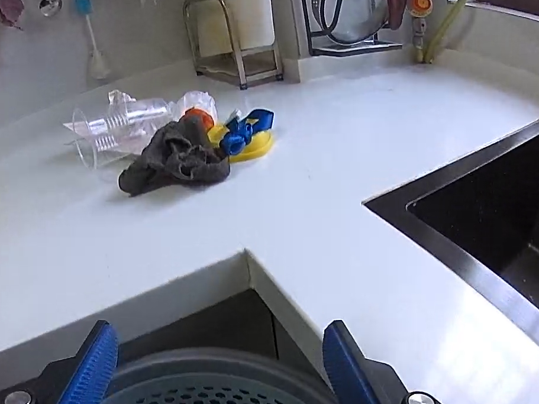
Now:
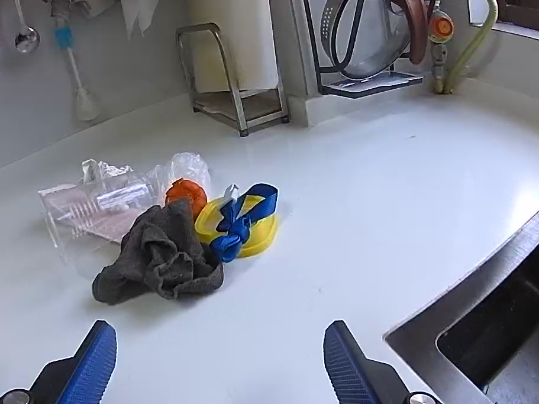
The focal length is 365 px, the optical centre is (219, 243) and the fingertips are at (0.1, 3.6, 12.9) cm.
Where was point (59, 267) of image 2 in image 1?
[83, 179]
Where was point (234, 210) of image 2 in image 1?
[238, 123]
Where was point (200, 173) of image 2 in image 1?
[208, 105]
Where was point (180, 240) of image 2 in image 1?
[195, 141]
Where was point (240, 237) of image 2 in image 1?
[243, 137]
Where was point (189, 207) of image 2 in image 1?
[201, 121]
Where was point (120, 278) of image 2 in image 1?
[145, 168]
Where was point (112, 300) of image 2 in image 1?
[135, 190]
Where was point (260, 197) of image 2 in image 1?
[258, 118]
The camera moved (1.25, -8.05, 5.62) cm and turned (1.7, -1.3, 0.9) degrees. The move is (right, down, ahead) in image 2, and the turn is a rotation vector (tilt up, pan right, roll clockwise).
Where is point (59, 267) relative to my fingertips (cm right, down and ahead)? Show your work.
In image 1: (83, 179)
Lens distortion: too large to triangulate
Depth ~ 33.9 cm
Right of the camera ~ -16.0 cm
Down from the camera ~ 2.4 cm
From the fingertips = (right, down, depth) - fingertips = (-16.0, 2.4, 33.9) - (0.1, 3.6, 12.9) = (-16.1, -1.2, 21.0) cm
If I closed now, would that point be between the fingertips? no
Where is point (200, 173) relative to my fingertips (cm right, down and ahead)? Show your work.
In image 1: (208, 105)
Lens distortion: too large to triangulate
Depth ~ 36.3 cm
Right of the camera = (x - centre x) * depth / focal length = (200 - 219) * 36.3 / 365 = -1.9 cm
Down from the camera = (y - centre y) * depth / focal length = (173 - 243) * 36.3 / 365 = -7.0 cm
From the fingertips = (right, down, depth) - fingertips = (-1.9, -7.0, 36.3) - (0.1, 3.6, 12.9) = (-2.0, -10.6, 23.4) cm
If I closed now, would that point be between the fingertips? no
